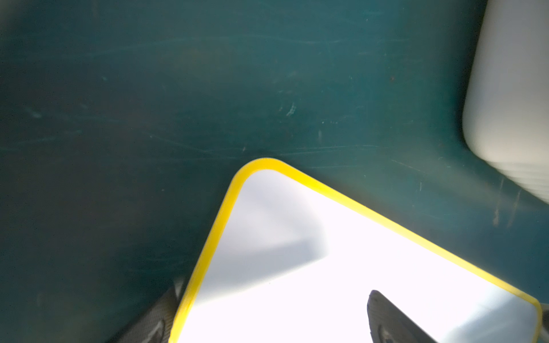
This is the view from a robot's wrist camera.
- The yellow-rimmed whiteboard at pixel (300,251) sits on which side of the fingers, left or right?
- right
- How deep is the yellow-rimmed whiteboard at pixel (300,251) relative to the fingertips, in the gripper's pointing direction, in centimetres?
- 2.4 centimeters
